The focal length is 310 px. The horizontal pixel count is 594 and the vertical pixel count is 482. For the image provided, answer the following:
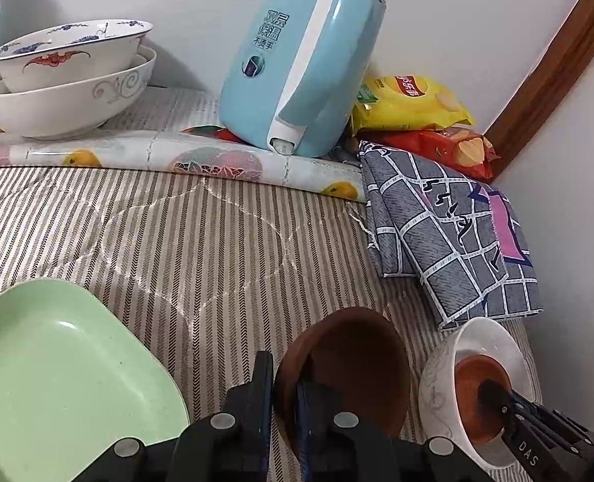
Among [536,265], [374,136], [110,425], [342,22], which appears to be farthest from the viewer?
[536,265]

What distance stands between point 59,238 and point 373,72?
44.0 cm

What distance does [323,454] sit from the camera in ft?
0.203

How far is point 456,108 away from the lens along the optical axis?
0.343m

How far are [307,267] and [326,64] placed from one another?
0.158 m

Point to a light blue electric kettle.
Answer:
[301,64]

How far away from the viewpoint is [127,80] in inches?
8.42

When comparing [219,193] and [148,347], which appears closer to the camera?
[148,347]

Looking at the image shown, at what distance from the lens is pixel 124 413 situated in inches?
4.92

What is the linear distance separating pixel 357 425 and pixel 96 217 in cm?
22.7

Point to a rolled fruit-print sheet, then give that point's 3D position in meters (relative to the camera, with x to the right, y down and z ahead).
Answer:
[125,154], at (-0.143, -0.078, 0.227)

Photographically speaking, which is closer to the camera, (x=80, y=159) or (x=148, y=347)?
(x=148, y=347)

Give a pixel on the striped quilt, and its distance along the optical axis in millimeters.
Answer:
(160, 245), 211 millimeters

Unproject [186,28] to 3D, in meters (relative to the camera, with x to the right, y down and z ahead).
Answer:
(-0.132, -0.277, 0.307)

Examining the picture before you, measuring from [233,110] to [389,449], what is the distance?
31.0 cm

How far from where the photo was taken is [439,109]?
34.4cm

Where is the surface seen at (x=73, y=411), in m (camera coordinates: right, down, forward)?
(-0.120, 0.087, 0.114)

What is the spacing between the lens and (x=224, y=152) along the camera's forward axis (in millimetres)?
256

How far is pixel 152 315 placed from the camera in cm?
17.7

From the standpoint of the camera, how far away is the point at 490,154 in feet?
1.137
